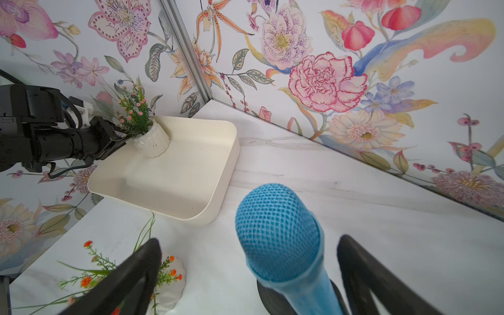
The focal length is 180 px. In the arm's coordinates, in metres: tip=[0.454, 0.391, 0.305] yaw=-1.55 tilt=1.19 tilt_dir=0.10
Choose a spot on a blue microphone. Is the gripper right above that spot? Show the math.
Blue microphone: at (278, 231)
Where the gripper would land: (247, 251)
Error right in the picture ~ 0.018 m
Error up in the picture ~ 0.006 m
Picture right, in the arm's axes = (cos(yaw), sin(yaw)) = (cos(-1.55), sin(-1.55)) = (0.021, -1.000)
Picture up, in the arm's axes = (-sin(yaw), cos(yaw)) = (1.000, 0.021)
Move = error right * picture right + error up * picture up = 0.018 * (0.021, -1.000) + 0.006 * (1.000, 0.021) = (0.006, -0.018) m
New position = tip + move = (0.454, 0.391) + (0.006, -0.018) = (0.460, 0.373) m
Length of the move = sqrt(0.006**2 + (-0.018)**2) = 0.019 m
Lined up (within 0.02 m)? 0.019 < 0.02, so yes
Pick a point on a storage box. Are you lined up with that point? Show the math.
Storage box: at (177, 177)
Where the gripper would land: (247, 251)
Error right in the picture ~ -0.255 m
Error up in the picture ~ 0.248 m
Picture right, in the arm's axes = (cos(yaw), sin(yaw)) = (cos(-1.55), sin(-1.55)) = (0.021, -1.000)
Picture up, in the arm's axes = (-sin(yaw), cos(yaw)) = (1.000, 0.021)
Move = error right * picture right + error up * picture up = -0.255 * (0.021, -1.000) + 0.248 * (1.000, 0.021) = (0.243, 0.260) m
New position = tip + move = (0.454, 0.391) + (0.243, 0.260) = (0.697, 0.651) m
Length of the move = sqrt(0.243**2 + 0.260**2) = 0.356 m
Lined up (within 0.02 m)? 0.356 >= 0.02, so no
